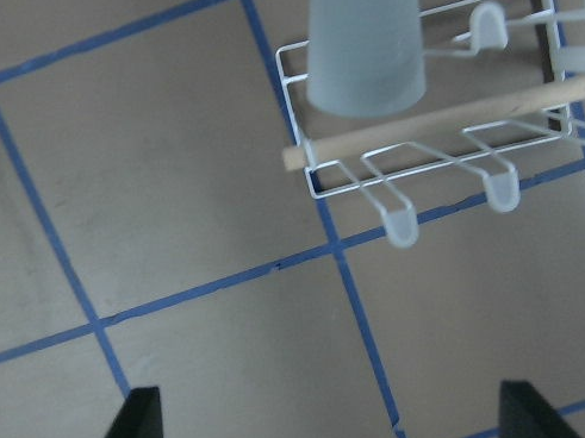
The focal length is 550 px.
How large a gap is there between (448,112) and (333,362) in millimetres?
309

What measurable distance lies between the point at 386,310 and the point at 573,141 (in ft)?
0.736

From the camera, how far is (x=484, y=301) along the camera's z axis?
0.528 meters

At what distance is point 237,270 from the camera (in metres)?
0.514

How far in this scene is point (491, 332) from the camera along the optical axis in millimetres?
537

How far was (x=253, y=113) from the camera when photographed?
0.476m

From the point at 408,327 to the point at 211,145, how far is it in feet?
0.827

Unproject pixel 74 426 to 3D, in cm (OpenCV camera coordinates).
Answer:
(-21.6, 20.6, 55.4)

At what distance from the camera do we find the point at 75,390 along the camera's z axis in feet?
1.782

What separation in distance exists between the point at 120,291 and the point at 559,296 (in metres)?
0.412

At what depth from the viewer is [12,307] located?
1.701ft

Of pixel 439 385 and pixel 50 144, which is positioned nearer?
pixel 50 144

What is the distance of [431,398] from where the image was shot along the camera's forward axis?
55.4 cm

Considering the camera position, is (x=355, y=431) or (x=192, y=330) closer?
(x=192, y=330)

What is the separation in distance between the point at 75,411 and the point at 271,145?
1.068 ft

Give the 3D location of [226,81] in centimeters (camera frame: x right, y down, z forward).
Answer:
(-5.6, -11.8, 46.8)

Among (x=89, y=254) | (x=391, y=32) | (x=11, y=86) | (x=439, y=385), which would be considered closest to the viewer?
(x=391, y=32)

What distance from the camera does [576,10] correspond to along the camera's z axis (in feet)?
1.499

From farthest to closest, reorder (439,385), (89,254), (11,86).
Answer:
1. (439,385)
2. (89,254)
3. (11,86)

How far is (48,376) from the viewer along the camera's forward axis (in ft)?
1.766

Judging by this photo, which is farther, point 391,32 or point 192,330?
point 192,330

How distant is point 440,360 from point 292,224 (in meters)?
0.198

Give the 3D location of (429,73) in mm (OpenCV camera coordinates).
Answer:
(117, -125, 470)
